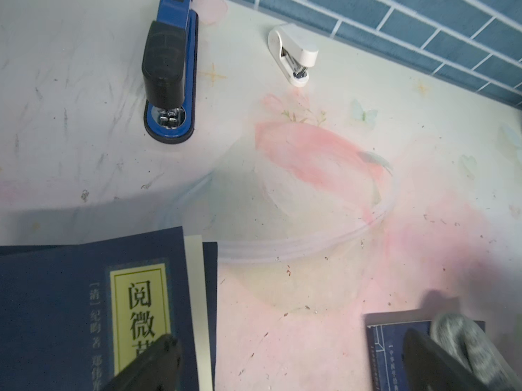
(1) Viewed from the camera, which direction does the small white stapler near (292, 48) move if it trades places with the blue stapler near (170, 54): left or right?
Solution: left
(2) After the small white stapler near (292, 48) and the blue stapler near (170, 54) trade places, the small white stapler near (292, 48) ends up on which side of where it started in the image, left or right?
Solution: left
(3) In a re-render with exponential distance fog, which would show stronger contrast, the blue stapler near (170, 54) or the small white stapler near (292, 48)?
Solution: the blue stapler
